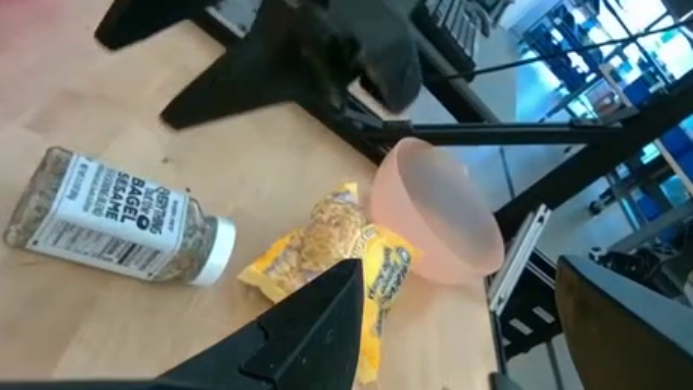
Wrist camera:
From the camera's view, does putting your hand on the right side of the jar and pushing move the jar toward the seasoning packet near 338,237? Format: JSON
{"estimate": "no"}
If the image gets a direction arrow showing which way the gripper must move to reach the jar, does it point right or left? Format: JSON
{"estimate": "left"}
